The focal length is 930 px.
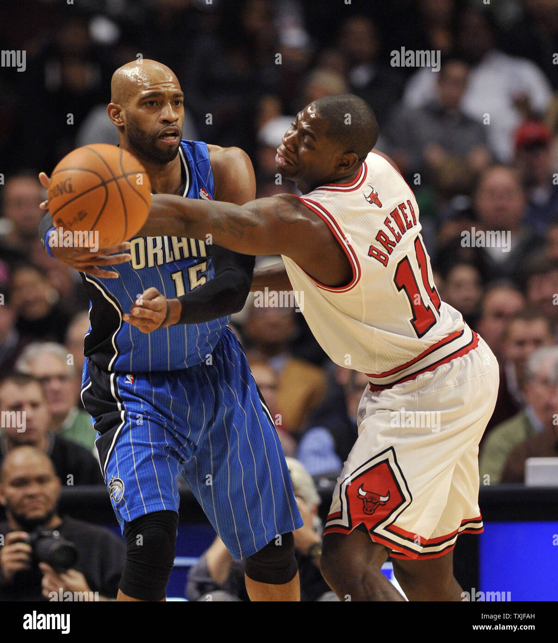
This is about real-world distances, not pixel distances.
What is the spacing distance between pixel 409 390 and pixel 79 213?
1365 mm

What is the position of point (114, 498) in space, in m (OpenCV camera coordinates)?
(-0.58, 0.63, 3.30)

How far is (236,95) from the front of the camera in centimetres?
835

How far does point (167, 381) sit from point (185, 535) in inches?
54.3

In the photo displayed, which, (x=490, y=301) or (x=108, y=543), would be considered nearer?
(x=108, y=543)

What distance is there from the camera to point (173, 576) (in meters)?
4.61

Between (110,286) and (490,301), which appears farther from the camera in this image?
(490,301)

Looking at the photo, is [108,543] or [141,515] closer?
[141,515]

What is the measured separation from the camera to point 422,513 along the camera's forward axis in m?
3.38

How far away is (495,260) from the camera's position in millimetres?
7082

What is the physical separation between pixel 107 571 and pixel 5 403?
1281 mm

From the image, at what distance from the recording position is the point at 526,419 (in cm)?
565

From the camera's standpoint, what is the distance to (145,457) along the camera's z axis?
333 cm

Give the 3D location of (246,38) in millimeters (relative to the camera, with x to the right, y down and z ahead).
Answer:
(-300, -2643, 8719)

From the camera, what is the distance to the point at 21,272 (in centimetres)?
664

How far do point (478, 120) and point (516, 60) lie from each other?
0.91 meters

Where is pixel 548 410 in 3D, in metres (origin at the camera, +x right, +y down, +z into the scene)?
(1.61, 0.53, 5.57)

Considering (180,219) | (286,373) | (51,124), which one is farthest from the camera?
(51,124)

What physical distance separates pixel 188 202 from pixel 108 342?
2.36ft

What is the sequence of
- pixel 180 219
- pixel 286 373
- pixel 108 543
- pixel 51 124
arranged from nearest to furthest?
pixel 180 219 → pixel 108 543 → pixel 286 373 → pixel 51 124

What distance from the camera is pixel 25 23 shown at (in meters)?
8.83

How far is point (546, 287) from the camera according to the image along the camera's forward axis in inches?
261

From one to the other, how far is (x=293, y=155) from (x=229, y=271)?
0.48 meters
